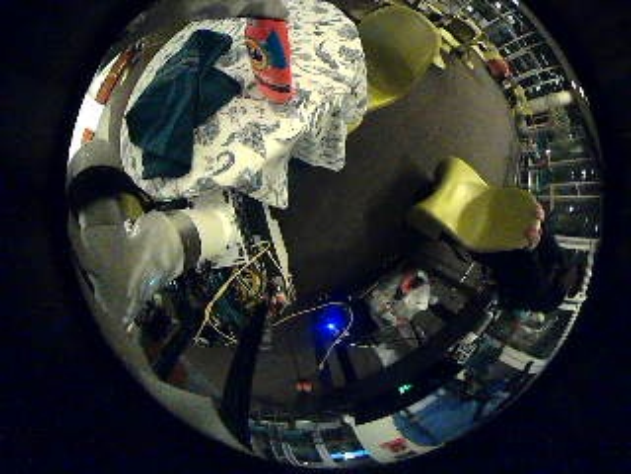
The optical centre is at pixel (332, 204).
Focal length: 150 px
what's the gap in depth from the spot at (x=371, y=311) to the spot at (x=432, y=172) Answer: approx. 0.468 m
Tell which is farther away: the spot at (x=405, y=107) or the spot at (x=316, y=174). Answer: the spot at (x=405, y=107)
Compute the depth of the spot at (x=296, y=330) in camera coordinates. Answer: approx. 0.884 m
